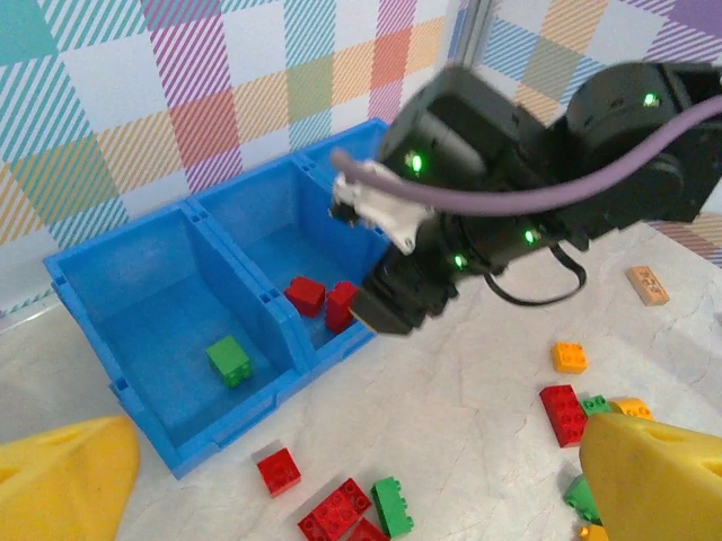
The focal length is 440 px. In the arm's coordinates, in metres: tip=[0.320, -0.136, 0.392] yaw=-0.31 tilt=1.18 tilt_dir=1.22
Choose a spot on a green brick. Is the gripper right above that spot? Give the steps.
Green brick: at (578, 496)
Spot straight below the gripper: below the picture
Error right in the picture ≈ 0.247 m
Error up in the picture ≈ 0.081 m
Picture right, in the arm's axes = (cos(yaw), sin(yaw)) = (cos(-0.31), sin(-0.31)) = (0.952, -0.305)
Picture up, in the arm's axes = (-sin(yaw), cos(yaw)) = (0.305, 0.952)
Move = error right × picture right + error up × picture up = 0.247 × (0.952, -0.305) + 0.081 × (0.305, 0.952) = (0.260, 0.002) m
Target = tip + move = (0.320, -0.136) + (0.260, 0.002) = (0.580, -0.134) m
Distance to move = √(0.260² + 0.002²) = 0.260 m
Lined up (within 0.02 m)? 0.260 ≥ 0.02, so no
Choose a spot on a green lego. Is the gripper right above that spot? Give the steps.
Green lego: at (229, 357)
Spot straight below the gripper: below the picture
Error right in the picture ≈ -0.107 m
Error up in the picture ≈ 0.209 m
Picture right, in the arm's axes = (cos(yaw), sin(yaw)) = (cos(-0.31), sin(-0.31)) = (0.952, -0.305)
Picture up, in the arm's axes = (-sin(yaw), cos(yaw)) = (0.305, 0.952)
Move = error right × picture right + error up × picture up = -0.107 × (0.952, -0.305) + 0.209 × (0.305, 0.952) = (-0.038, 0.232) m
Target = tip + move = (0.320, -0.136) + (-0.038, 0.232) = (0.282, 0.096) m
Distance to move = √((-0.038)² + 0.232²) = 0.235 m
Lined up (within 0.02 m)? 0.235 ≥ 0.02, so no
